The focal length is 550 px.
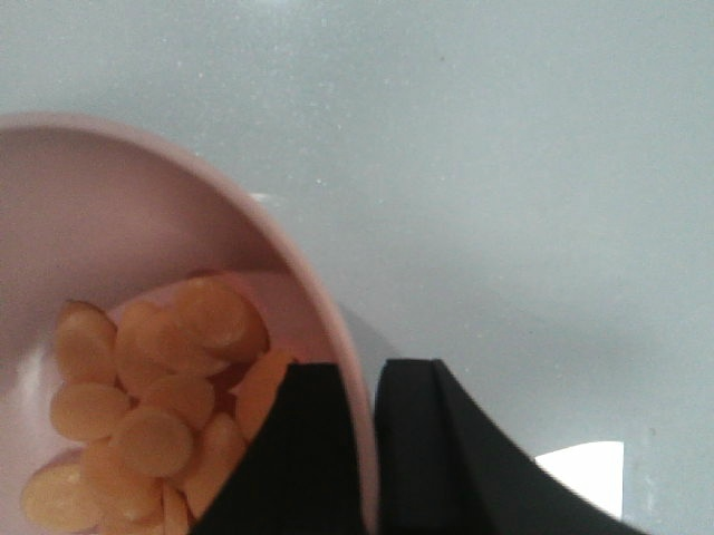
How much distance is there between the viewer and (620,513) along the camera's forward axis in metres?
0.150

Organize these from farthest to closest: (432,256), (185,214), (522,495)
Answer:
(432,256) > (185,214) > (522,495)

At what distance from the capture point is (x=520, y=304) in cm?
15.3

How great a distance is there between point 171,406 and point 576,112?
0.138m

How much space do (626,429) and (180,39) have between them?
0.169 meters

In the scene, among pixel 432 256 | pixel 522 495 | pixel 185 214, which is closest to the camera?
pixel 522 495

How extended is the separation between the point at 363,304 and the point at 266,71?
7.4 cm

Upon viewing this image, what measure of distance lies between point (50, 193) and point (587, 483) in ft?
0.512

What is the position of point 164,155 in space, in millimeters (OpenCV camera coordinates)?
(-40, -21, 118)

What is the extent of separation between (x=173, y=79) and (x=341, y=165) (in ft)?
0.190

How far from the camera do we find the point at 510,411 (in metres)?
0.153

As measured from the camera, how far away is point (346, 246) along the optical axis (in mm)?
158

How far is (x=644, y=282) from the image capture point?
0.496ft

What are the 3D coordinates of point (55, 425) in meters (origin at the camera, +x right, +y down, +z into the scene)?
(-0.083, 0.048, 0.155)

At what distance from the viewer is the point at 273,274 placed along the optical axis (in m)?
0.143

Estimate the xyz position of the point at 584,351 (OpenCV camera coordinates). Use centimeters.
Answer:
(6.3, 2.7, 15.1)

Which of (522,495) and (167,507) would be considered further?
(167,507)

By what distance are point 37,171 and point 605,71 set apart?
0.148m

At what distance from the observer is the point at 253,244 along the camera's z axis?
0.139m

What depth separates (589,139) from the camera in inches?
6.09

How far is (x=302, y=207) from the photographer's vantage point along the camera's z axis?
0.160 m

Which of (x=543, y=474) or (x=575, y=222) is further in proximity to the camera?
(x=575, y=222)
